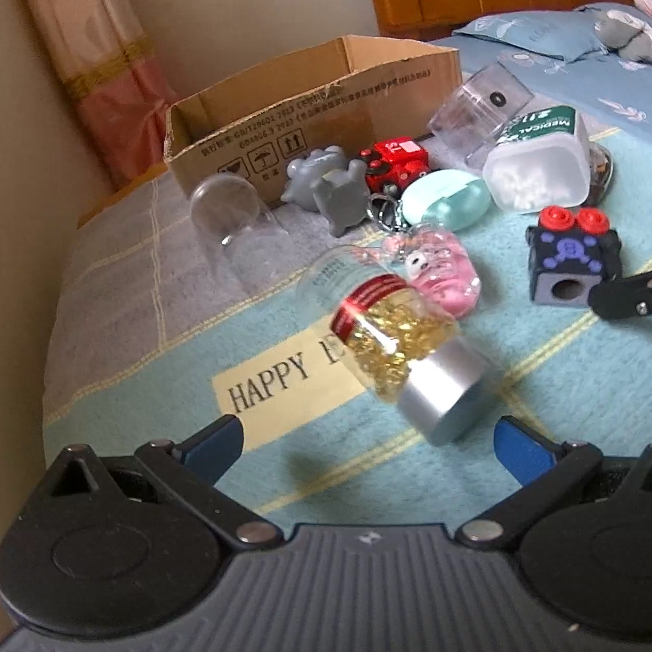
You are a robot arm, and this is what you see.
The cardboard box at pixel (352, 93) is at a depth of 25.0 cm.
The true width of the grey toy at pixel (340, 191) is 3.4 cm.
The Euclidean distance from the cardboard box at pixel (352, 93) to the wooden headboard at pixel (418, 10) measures 103.4 cm.
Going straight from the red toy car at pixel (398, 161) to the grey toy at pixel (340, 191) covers 5.2 cm.
